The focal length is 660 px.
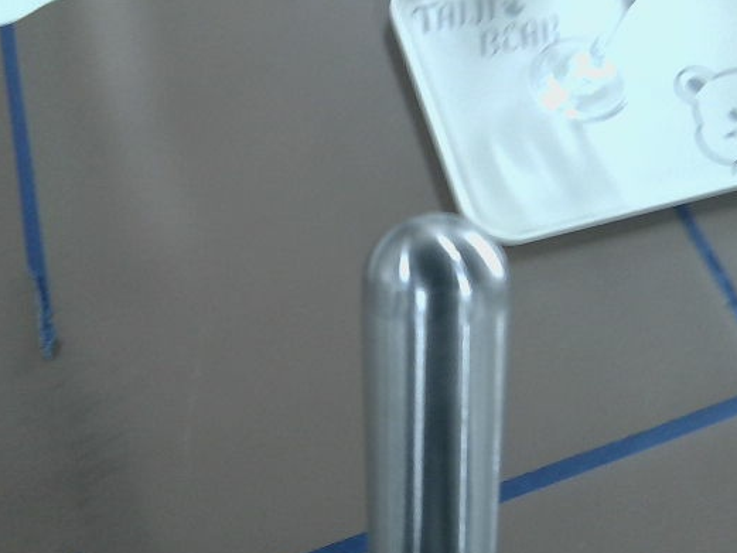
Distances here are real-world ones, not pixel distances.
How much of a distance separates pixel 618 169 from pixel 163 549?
358 mm

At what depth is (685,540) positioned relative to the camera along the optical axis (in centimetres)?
34.6

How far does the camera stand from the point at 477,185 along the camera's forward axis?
42.7cm

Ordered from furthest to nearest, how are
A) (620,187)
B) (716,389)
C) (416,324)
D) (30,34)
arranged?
(30,34) > (620,187) > (716,389) > (416,324)

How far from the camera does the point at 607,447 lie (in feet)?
1.197

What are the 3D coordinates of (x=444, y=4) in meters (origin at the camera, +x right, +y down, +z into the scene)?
(0.057, -0.202, 0.488)

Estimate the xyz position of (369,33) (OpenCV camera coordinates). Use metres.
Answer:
(0.001, -0.176, 0.476)

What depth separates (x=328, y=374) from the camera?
0.375 meters

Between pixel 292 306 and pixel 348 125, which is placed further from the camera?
pixel 348 125

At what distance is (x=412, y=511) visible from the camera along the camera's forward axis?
9.3 centimetres

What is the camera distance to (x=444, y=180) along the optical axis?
1.408 ft

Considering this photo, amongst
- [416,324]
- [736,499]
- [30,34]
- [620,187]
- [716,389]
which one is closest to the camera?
[416,324]

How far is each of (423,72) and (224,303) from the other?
0.703 feet

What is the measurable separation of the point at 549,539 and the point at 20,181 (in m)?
0.376

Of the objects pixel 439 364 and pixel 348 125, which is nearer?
pixel 439 364

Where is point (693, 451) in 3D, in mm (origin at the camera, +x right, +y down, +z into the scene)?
(182, 98, 366)

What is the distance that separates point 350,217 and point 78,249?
0.165 meters

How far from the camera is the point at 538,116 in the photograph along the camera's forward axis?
1.485ft

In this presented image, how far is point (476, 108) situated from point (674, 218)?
150 mm

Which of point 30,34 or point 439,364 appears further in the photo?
point 30,34

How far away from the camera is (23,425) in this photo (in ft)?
1.165

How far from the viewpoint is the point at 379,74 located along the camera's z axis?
1.515ft

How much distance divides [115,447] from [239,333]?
0.291 feet
